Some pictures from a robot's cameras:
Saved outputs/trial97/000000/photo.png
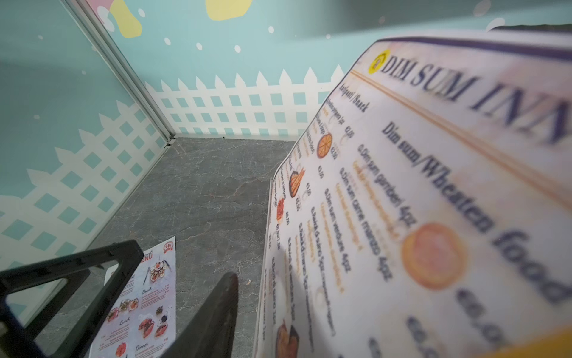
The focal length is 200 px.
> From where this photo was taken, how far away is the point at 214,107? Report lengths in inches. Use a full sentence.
In this image, the depth of the point at 214,107 is roughly 23.1 inches.
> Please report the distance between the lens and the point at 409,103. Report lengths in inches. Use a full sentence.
From where the picture was taken, the point at 409,103 is about 3.0 inches away.
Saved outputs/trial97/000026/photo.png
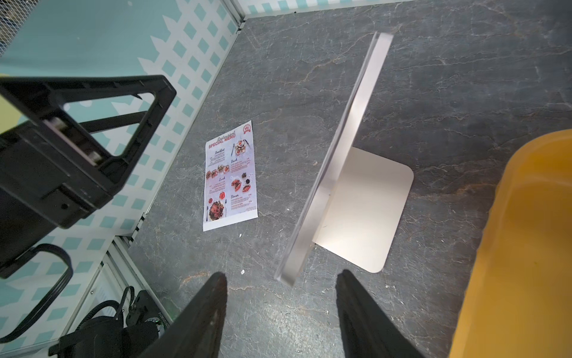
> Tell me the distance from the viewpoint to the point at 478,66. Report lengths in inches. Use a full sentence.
From where the picture was taken, the point at 478,66 is about 11.5 inches away.
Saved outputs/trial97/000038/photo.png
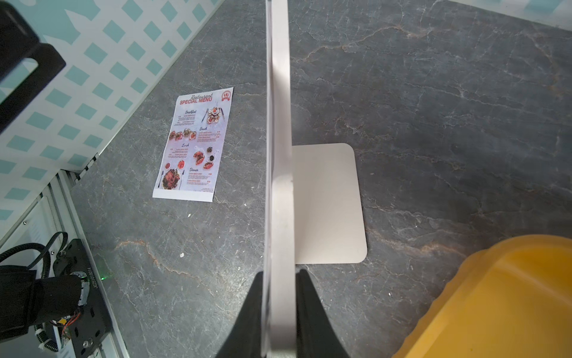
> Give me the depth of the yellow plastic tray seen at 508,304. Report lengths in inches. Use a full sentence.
Seen from the camera, the yellow plastic tray seen at 508,304 lies at a depth of 7.7 inches.
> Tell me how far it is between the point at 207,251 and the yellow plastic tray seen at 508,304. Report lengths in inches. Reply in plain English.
Straight-line distance, the point at 207,251 to the yellow plastic tray seen at 508,304: 14.2 inches.
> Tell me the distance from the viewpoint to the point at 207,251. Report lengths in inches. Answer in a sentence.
The camera's distance to the point at 207,251 comes out to 12.5 inches.
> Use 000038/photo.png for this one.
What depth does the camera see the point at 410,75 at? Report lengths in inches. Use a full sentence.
Looking through the camera, the point at 410,75 is about 11.5 inches away.
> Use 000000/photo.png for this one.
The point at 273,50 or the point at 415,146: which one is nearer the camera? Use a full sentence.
Between the point at 415,146 and the point at 273,50, the nearer to the camera turns out to be the point at 415,146.
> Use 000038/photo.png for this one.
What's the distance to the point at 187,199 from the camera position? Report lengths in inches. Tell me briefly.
The point at 187,199 sits 14.1 inches from the camera.
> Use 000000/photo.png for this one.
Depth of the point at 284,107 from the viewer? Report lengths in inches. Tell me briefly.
The point at 284,107 sits 20.8 inches from the camera.
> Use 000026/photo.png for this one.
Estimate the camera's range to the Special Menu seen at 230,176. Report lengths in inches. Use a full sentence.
The Special Menu seen at 230,176 is at a depth of 17.4 inches.
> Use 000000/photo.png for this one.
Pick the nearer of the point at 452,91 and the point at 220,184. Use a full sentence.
For the point at 452,91 versus the point at 220,184, closer to the camera is the point at 452,91.
